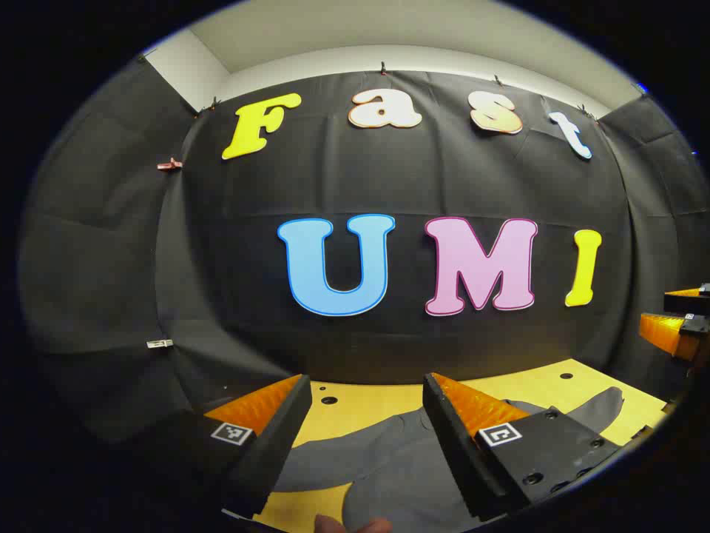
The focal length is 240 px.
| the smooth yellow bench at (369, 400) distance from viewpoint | 64 cm. |
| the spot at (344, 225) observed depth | 66 cm. |
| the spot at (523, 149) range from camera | 54 cm. |
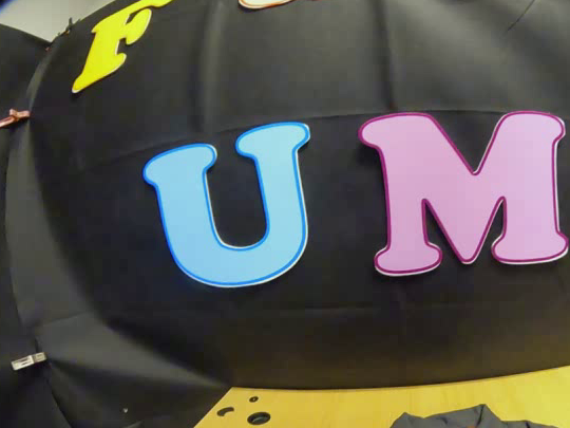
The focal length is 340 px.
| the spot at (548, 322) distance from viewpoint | 48 cm. |
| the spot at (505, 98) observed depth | 47 cm. |
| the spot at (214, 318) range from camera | 68 cm. |
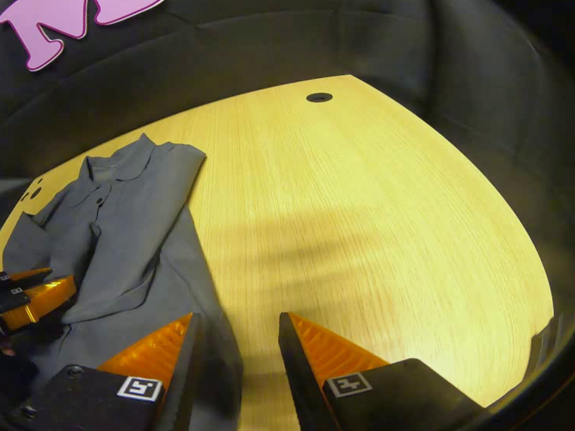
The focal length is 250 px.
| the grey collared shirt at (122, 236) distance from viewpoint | 26 cm. |
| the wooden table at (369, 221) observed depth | 25 cm. |
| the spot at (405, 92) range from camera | 53 cm. |
